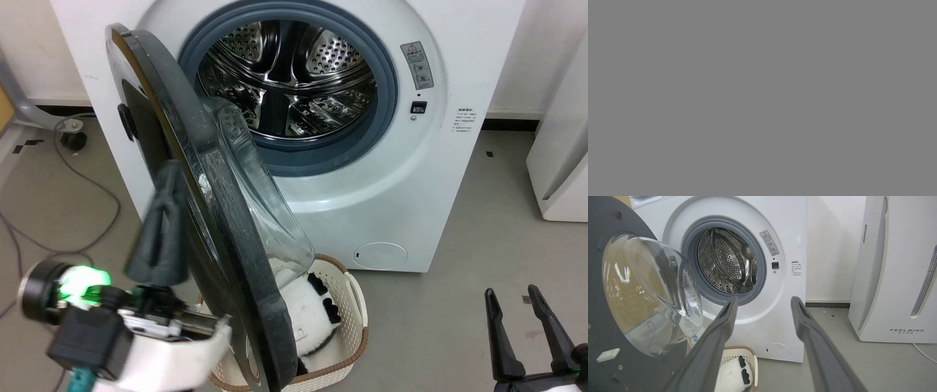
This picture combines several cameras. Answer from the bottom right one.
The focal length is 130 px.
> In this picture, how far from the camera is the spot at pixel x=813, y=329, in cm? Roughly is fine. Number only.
8
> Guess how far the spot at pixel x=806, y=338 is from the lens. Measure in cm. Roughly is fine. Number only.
8
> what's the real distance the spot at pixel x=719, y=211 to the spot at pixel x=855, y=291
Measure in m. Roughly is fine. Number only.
0.76
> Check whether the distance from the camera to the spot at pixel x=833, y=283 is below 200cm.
Yep.
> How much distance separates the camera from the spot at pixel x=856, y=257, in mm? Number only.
813
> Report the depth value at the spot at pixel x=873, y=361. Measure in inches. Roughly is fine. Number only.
23
